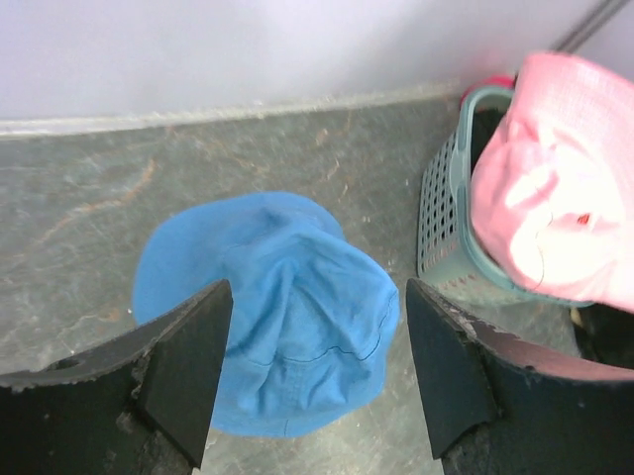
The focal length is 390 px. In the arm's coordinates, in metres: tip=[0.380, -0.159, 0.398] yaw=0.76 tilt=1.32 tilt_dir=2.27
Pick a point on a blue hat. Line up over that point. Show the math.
Blue hat: pixel (315, 317)
Going straight down, the gripper lands at: (271, 341)
Gap right in the picture ≈ 0.031 m
Gap up in the picture ≈ 0.019 m
Picture right, in the arm's axes = (cos(yaw), sin(yaw)) = (cos(0.76), sin(0.76)) = (0.725, 0.689)
Picture up, in the arm's axes = (-sin(yaw), cos(yaw)) = (-0.689, 0.725)
Move = gap right × picture right + gap up × picture up = 0.031 × (0.725, 0.689) + 0.019 × (-0.689, 0.725) = (0.009, 0.035) m
Goal = tip + move = (0.380, -0.159) + (0.009, 0.035) = (0.389, -0.124) m
Length of the move = √(0.009² + 0.035²) = 0.036 m
Lined up to begin with (within 0.02 m)? 0.036 ≥ 0.02, so no
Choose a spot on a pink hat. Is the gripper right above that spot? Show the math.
Pink hat: pixel (553, 177)
Going straight down, the gripper lands at: (271, 341)
Gap right in the picture ≈ 0.265 m
Gap up in the picture ≈ 0.164 m
Picture right, in the arm's axes = (cos(yaw), sin(yaw)) = (cos(0.76), sin(0.76)) = (0.725, 0.689)
Picture up, in the arm's axes = (-sin(yaw), cos(yaw)) = (-0.689, 0.725)
Move = gap right × picture right + gap up × picture up = 0.265 × (0.725, 0.689) + 0.164 × (-0.689, 0.725) = (0.079, 0.301) m
Goal = tip + move = (0.380, -0.159) + (0.079, 0.301) = (0.459, 0.142) m
Length of the move = √(0.079² + 0.301²) = 0.311 m
Lined up (within 0.02 m)? 0.311 ≥ 0.02, so no
